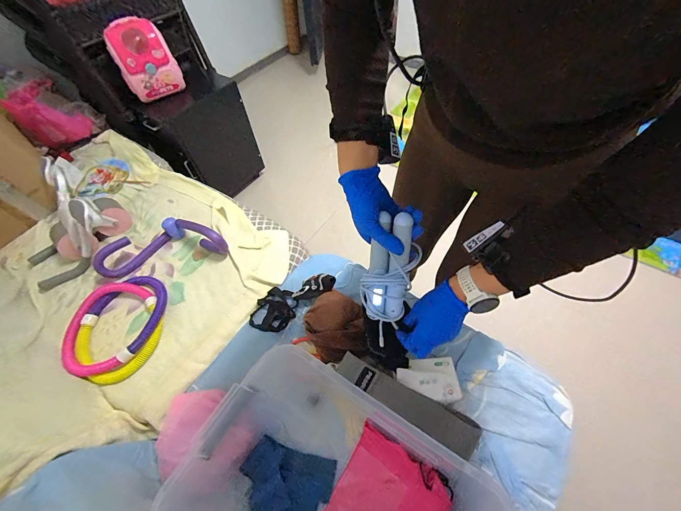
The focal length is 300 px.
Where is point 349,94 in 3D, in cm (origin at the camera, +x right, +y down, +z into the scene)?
(1.2, -22.2, 40.6)

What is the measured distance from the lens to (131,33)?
1.09 metres

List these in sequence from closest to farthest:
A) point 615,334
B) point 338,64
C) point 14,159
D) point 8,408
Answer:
point 338,64
point 8,408
point 14,159
point 615,334

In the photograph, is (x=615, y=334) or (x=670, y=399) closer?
(x=670, y=399)

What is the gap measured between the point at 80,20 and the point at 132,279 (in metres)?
0.99

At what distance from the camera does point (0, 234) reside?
1.03 m

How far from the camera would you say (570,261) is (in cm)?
35.1

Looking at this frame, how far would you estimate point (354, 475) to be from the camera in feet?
1.99

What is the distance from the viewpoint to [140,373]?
0.76m

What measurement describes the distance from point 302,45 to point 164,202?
1.88 meters

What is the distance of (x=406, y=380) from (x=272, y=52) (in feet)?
8.43

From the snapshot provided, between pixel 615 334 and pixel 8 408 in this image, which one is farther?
pixel 615 334

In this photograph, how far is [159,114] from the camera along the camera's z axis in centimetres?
124.6

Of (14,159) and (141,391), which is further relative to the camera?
(14,159)

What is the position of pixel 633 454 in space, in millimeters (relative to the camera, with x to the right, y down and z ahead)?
(1077, 730, 1086)

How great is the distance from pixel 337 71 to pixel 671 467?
160.3 cm

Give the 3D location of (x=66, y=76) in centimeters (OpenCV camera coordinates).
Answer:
(-111.1, -72.4, 119.7)

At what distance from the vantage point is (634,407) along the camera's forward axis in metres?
1.16

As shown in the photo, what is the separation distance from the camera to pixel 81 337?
0.81 metres

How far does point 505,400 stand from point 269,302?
24.77 inches

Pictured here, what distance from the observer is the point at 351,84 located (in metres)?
0.40

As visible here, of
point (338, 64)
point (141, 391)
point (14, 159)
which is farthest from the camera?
point (14, 159)

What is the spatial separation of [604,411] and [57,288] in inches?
80.95
